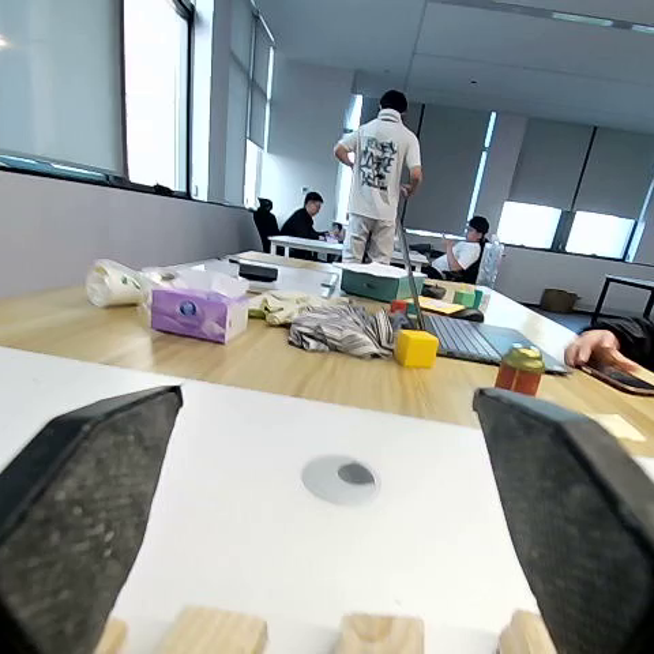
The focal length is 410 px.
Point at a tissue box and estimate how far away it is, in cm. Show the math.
Location: (200, 314)
Opposite edges: (151, 307), (247, 321)
Apparent size = sqrt((247 - 151)**2 + (321 - 307)**2) = 97 px
Actual size ~ 14.2 cm
Distance from the camera = focal length * actual size / apparent size = 410 * 14.2 / 97 = 60.0 cm
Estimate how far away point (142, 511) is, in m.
0.078
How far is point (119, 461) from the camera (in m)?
0.071
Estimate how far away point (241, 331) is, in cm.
66.1
